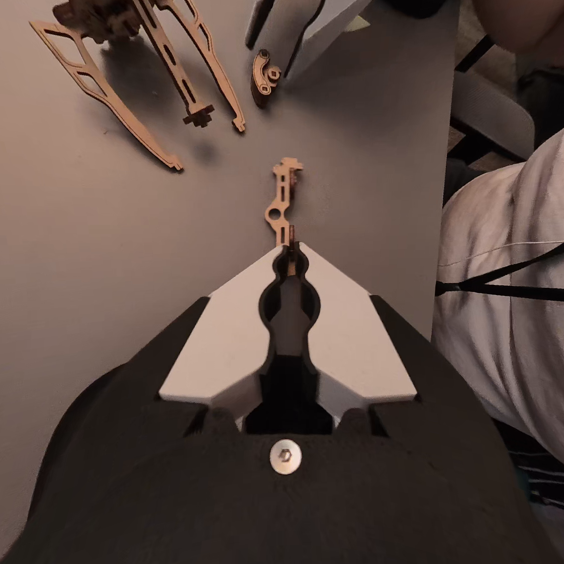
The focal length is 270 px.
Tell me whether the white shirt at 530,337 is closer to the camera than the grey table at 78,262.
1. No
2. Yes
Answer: 1
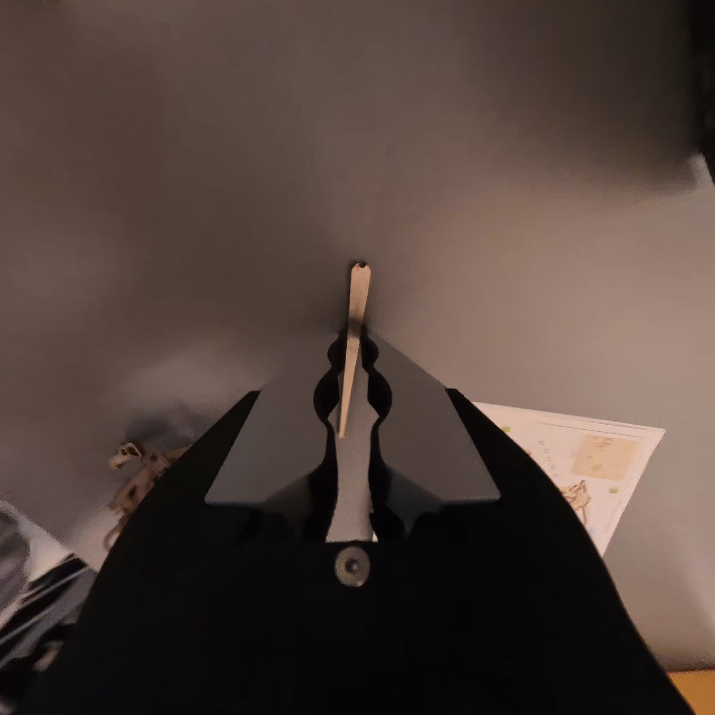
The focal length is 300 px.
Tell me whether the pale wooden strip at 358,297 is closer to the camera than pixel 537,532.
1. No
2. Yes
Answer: 1
